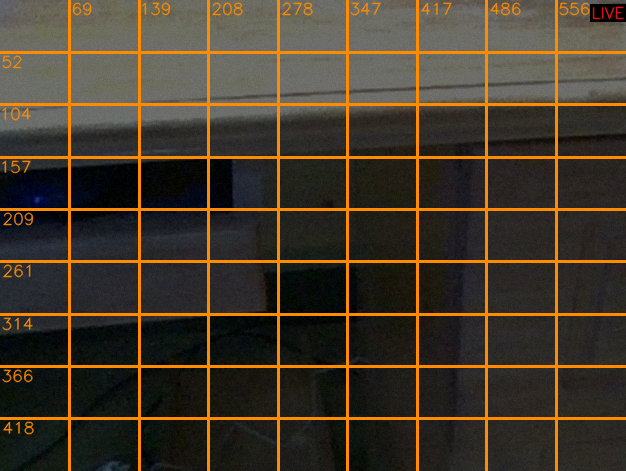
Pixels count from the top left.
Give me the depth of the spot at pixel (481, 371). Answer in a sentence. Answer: The photo places the spot at pixel (481, 371) at a depth of 430 mm.
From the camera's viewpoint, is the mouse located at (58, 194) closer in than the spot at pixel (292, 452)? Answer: yes
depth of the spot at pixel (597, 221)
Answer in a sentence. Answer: Seen from the camera, the spot at pixel (597, 221) lies at a depth of 386 mm.
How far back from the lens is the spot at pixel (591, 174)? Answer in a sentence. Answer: The depth of the spot at pixel (591, 174) is 374 mm.
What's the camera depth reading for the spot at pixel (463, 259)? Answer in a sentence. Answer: Seen from the camera, the spot at pixel (463, 259) lies at a depth of 396 mm.
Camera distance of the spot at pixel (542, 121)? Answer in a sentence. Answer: From the viewpoint of this photo, the spot at pixel (542, 121) is 356 mm away.
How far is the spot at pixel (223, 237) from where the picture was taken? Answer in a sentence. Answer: Along the camera's viewing axis, the spot at pixel (223, 237) is 379 mm out.
